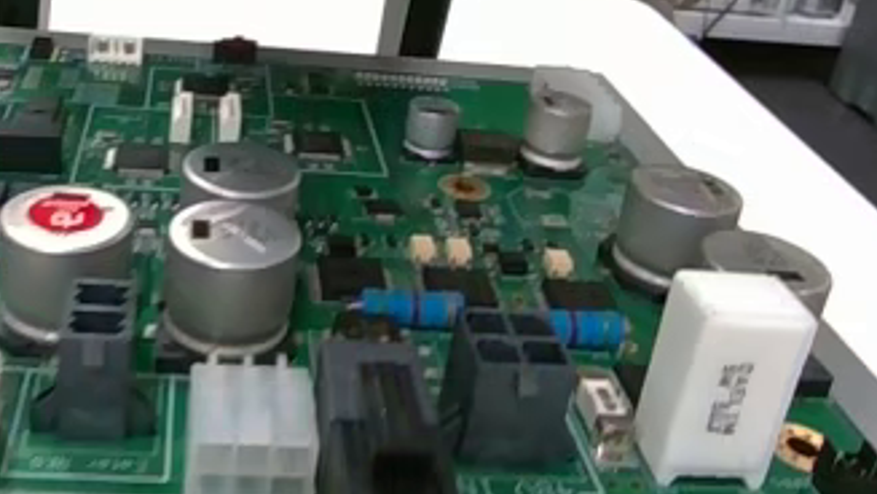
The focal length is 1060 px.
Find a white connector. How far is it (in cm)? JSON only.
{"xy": [248, 441], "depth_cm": 11.6}
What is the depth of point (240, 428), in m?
0.118
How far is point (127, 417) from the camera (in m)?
0.126
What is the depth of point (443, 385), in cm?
13.6
